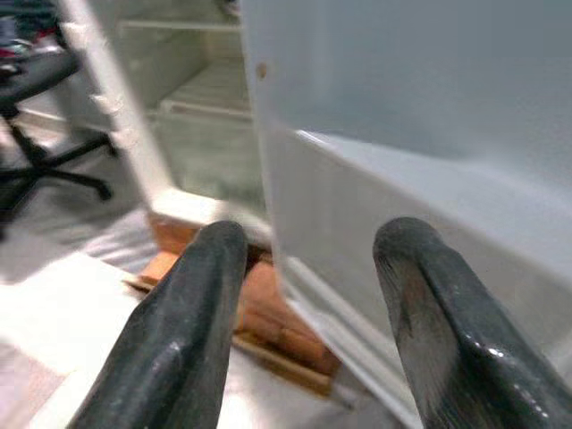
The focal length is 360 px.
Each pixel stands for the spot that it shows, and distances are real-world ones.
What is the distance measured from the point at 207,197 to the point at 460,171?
2.204 ft

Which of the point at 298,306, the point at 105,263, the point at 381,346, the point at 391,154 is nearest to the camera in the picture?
the point at 391,154

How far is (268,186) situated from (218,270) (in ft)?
1.213

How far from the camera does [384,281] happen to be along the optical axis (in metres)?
0.096

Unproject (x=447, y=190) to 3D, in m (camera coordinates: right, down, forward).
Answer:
(0.118, -0.013, 0.263)

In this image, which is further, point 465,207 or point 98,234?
point 98,234

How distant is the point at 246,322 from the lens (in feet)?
2.573

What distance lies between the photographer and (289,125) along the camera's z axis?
13.93 inches

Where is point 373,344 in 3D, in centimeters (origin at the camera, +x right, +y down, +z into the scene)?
(10.9, 16.7, 44.5)

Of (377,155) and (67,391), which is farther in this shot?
(67,391)

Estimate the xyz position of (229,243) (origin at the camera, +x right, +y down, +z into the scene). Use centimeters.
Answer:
(-1.3, 0.8, 8.2)

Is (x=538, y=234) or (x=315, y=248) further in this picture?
(x=315, y=248)

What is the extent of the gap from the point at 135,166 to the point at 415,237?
0.777 meters

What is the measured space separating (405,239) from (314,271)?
396 millimetres

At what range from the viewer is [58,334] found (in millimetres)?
888

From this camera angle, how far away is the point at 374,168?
11.62 inches

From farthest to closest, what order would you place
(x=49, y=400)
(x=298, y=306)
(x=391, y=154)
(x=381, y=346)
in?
(x=49, y=400), (x=298, y=306), (x=381, y=346), (x=391, y=154)

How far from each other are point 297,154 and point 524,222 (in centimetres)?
20.8

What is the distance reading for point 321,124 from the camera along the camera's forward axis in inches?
12.91

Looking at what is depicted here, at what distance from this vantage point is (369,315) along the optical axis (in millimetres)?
427

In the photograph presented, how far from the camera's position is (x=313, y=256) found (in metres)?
0.456

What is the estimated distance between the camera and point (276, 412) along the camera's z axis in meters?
0.724

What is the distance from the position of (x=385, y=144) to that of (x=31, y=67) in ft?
3.685
